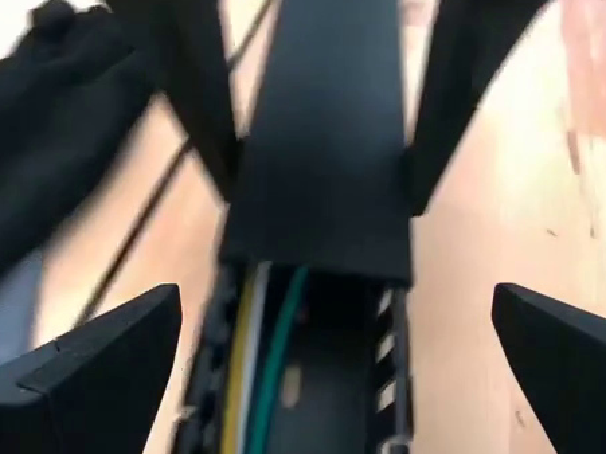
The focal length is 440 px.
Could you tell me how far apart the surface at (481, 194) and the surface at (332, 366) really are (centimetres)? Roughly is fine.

10 cm

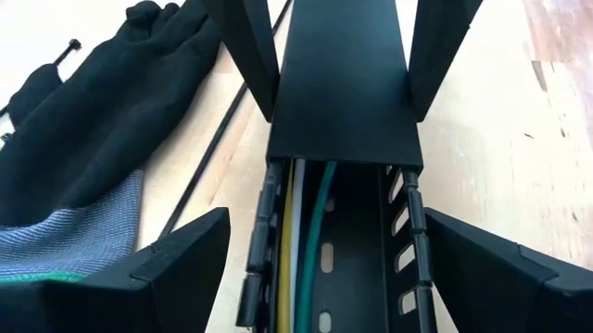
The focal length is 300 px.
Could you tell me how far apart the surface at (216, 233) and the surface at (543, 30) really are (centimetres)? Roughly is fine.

24 cm

